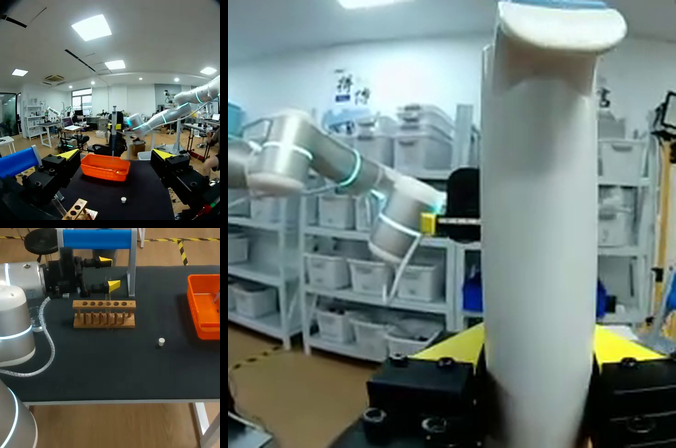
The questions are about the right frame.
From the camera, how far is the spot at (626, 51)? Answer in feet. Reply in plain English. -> The camera is 8.1 feet from the spot at (626, 51).
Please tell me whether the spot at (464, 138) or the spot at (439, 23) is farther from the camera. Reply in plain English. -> The spot at (439, 23), it's more distant.
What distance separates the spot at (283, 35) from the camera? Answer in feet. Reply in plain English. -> The camera is 9.6 feet from the spot at (283, 35).
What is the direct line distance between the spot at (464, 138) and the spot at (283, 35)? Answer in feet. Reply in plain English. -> roughly 7.3 feet
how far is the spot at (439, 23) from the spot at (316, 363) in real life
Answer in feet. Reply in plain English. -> Roughly 9.1 feet in a straight line.
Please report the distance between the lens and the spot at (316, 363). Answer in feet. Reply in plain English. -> It's 8.0 feet away.
